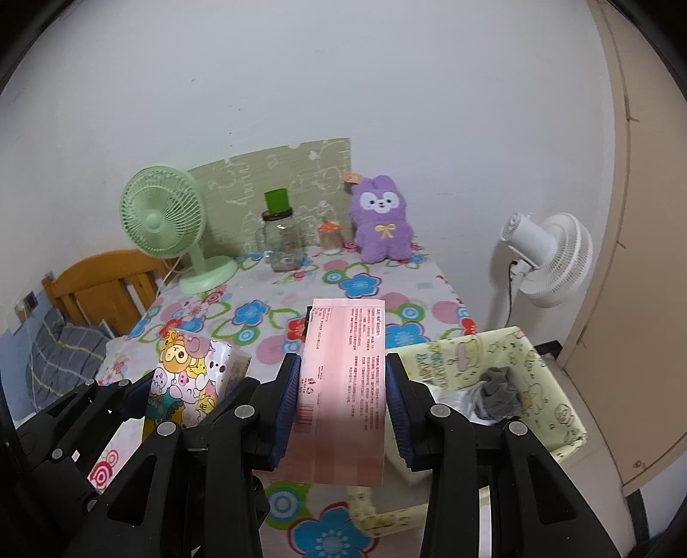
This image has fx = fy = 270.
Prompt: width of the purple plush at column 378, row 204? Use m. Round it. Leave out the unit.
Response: 0.12

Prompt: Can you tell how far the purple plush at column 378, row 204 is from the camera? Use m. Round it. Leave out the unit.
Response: 0.59

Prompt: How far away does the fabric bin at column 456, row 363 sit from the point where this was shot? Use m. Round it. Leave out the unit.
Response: 0.25

